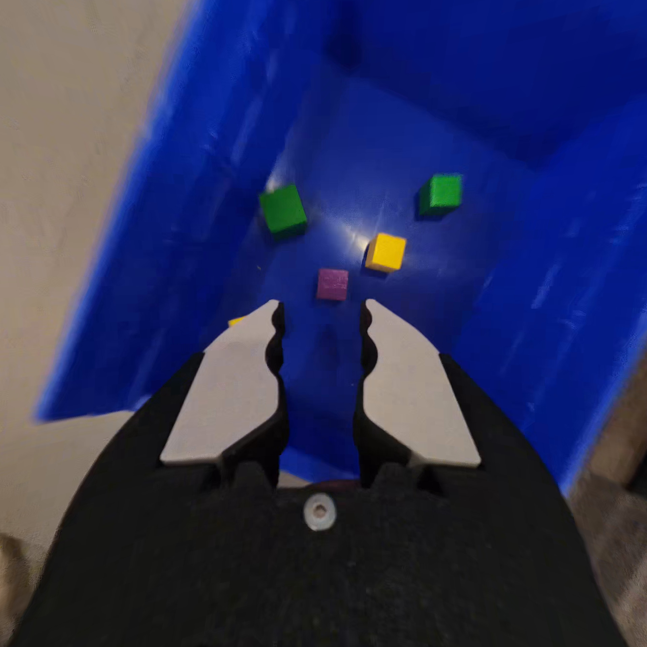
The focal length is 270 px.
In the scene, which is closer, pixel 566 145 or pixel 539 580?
pixel 539 580

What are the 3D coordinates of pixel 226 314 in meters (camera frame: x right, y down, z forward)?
(-0.074, -0.007, 0.206)

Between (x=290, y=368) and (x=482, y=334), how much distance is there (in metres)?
0.145

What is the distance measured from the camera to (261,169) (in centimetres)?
18.1

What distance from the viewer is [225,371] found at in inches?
3.33

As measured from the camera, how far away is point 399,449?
65 millimetres

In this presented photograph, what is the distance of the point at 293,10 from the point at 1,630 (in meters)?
0.605

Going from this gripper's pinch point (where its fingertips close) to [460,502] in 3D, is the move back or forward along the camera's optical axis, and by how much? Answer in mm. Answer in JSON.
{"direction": "back", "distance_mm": 89}

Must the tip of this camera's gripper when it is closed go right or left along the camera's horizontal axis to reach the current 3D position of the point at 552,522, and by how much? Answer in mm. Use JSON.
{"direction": "right", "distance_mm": 44}

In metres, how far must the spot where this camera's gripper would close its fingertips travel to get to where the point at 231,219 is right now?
0.086

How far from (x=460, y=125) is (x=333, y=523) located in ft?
0.846

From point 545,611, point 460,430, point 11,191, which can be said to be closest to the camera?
point 545,611

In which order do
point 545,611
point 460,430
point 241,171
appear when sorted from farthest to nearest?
point 241,171 → point 460,430 → point 545,611

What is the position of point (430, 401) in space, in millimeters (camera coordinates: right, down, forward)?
(30, 22, 75)

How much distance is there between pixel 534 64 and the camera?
159 millimetres

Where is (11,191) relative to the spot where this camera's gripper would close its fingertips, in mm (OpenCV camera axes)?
(-221, -84, 49)

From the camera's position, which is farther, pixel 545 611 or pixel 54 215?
pixel 54 215

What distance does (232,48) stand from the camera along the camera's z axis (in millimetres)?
113

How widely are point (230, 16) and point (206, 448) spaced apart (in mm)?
154

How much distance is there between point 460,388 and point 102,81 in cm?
29.1

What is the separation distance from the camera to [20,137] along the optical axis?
0.622ft

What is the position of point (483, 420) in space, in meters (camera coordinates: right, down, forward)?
(0.041, 0.025, 0.071)

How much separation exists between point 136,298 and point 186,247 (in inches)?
1.42

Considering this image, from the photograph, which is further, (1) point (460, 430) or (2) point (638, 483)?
(2) point (638, 483)

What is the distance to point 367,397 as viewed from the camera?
0.076 meters

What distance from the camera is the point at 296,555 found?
0.144 ft

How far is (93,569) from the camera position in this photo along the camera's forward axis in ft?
0.148
